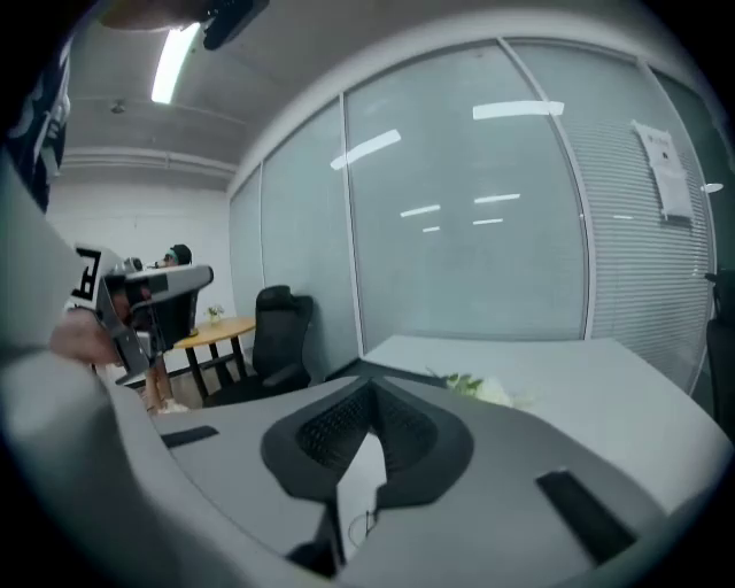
Input: Roughly how far is the point at x=521, y=284 from the point at x=363, y=210 in the actual scene?
Output: 32.3 inches
Input: Depth estimate for the point at x=477, y=343, please.
Output: 24.4 inches
Input: What's the camera depth reading for the point at x=363, y=210?
Output: 35.0 inches
Input: in the picture how much farther away the point at x=395, y=206 is than the point at x=521, y=284
Output: 9.5 inches
Input: what is distance of the point at x=463, y=191 to the camera
Output: 24.4 inches
Input: For the point at x=402, y=265 and the point at x=480, y=214, which is farther from the camera?
Output: The point at x=402, y=265
Input: what is distance between the point at x=463, y=191 and the point at x=477, y=343
Output: 25.0 inches
